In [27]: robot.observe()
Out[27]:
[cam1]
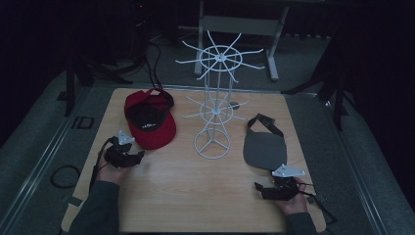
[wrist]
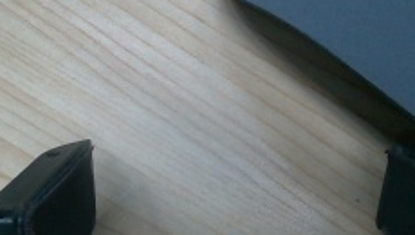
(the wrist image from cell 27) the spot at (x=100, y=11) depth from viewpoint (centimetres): 14
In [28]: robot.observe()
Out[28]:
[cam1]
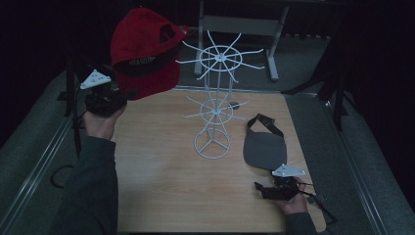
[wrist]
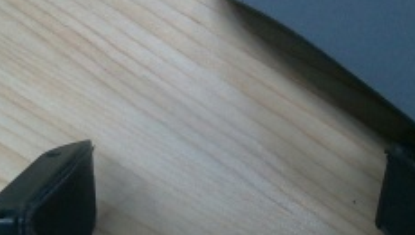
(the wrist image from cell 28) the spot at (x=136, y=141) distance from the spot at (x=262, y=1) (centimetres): 5
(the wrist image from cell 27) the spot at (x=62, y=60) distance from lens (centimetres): 13
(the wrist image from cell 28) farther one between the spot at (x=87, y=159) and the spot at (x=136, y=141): spot at (x=136, y=141)
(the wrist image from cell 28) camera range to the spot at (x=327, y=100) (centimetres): 12
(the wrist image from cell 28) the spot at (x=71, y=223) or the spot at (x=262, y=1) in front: spot at (x=71, y=223)
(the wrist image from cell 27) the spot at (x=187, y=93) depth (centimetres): 12
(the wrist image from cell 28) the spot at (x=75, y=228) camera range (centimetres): 8
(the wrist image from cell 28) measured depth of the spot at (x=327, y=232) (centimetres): 10
